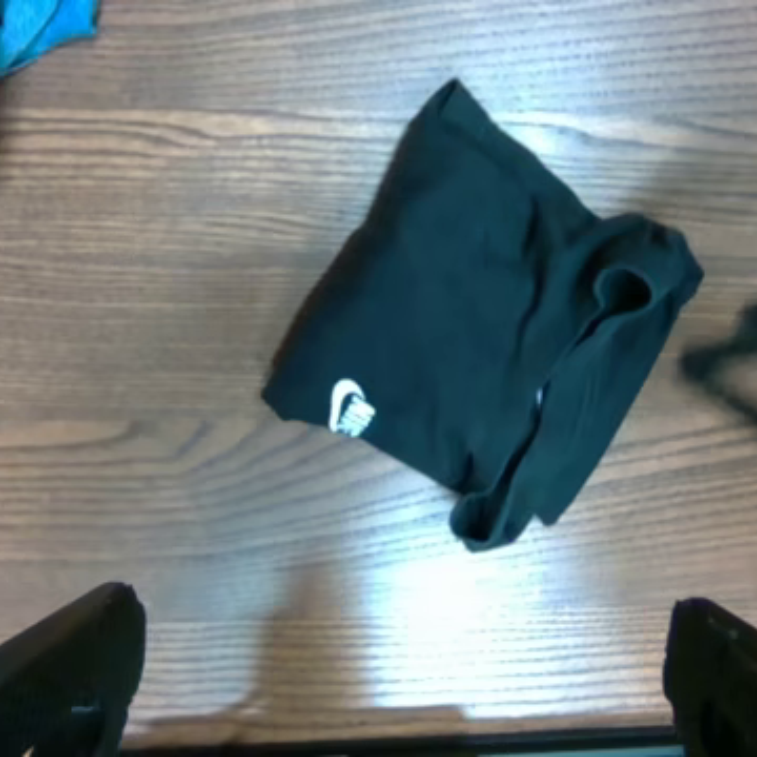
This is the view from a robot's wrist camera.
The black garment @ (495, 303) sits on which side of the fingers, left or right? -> right
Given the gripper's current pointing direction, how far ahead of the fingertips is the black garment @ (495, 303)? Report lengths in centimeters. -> 27.7cm
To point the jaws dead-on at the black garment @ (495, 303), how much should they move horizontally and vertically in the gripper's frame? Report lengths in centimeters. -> right: 4.5cm, then down: 5.3cm
